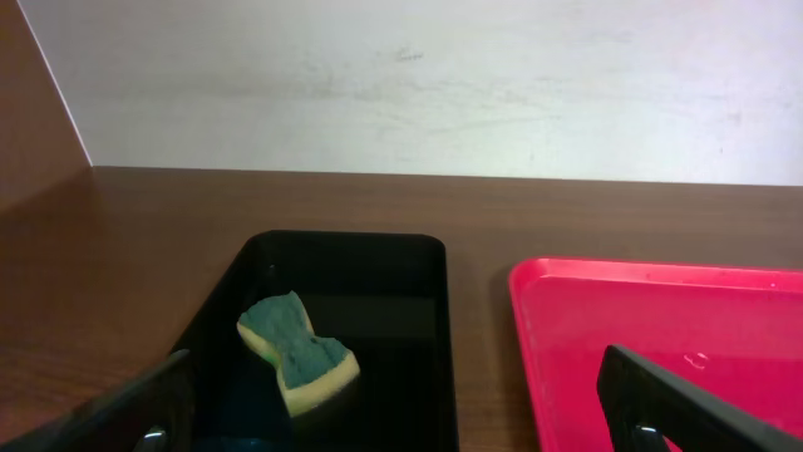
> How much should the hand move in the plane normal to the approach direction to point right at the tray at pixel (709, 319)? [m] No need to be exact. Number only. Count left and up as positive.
[-0.27, -0.15]
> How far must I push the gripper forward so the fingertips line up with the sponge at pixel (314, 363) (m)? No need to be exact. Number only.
0.13
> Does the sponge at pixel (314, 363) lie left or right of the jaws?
left
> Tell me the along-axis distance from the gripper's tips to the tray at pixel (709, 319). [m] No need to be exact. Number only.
0.21
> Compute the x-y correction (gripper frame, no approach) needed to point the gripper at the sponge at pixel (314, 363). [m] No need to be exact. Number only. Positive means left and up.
[0.06, -0.13]
